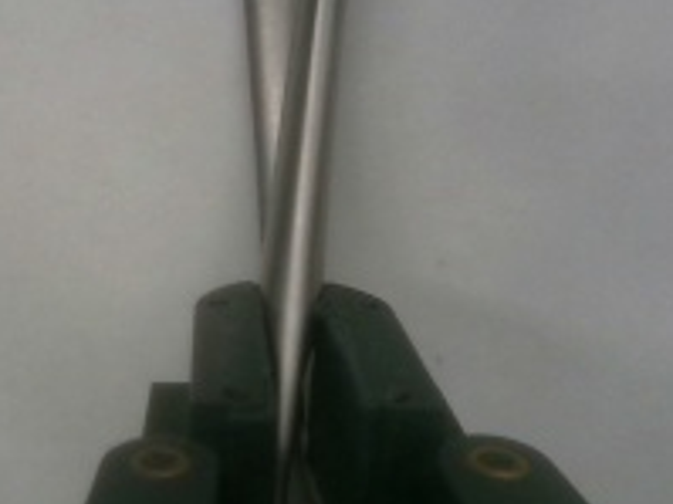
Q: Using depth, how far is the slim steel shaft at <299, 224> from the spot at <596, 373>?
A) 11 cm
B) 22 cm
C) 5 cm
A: C)
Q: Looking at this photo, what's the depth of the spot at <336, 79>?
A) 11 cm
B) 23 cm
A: A)
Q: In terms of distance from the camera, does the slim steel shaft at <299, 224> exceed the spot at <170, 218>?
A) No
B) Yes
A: A)
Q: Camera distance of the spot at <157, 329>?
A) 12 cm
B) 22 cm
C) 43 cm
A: A)
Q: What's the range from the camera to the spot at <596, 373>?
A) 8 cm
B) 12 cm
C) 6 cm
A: B)
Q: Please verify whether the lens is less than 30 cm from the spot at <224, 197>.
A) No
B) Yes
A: B)
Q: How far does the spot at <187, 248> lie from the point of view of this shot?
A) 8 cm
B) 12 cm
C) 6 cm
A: B)
